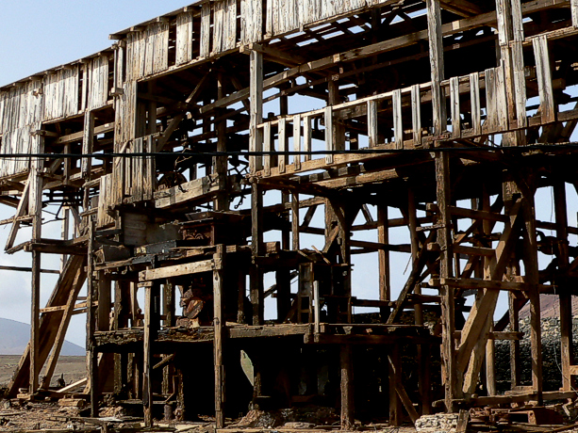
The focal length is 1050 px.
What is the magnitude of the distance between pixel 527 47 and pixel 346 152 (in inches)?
250

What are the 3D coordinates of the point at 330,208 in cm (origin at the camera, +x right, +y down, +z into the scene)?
(101, -20, 2575)

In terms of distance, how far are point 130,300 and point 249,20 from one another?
10028mm

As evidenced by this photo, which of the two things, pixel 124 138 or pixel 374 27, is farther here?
pixel 124 138

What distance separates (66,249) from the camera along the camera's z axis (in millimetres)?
31534

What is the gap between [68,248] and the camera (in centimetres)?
3157

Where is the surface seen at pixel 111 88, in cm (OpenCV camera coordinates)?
(-502, -362, 2983)

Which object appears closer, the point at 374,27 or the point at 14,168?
the point at 374,27

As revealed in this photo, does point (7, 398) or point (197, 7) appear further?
point (7, 398)

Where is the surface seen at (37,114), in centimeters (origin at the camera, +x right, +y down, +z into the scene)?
(-770, -313, 3222)

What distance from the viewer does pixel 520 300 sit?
22.8 metres

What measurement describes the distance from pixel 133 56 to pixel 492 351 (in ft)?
39.9

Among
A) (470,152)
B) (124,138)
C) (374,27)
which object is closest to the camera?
(470,152)

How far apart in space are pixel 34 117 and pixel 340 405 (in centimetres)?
1522

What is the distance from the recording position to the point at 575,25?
60.8 feet

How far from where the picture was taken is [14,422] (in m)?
25.1

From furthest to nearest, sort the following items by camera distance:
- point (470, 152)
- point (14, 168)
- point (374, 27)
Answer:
point (14, 168)
point (374, 27)
point (470, 152)

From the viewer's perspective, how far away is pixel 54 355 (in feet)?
104

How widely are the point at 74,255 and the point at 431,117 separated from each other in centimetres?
1238

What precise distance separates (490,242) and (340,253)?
12.0ft

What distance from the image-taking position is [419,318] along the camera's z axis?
80.9ft

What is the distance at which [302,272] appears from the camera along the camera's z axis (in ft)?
70.6

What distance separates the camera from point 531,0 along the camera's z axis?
21.4 m
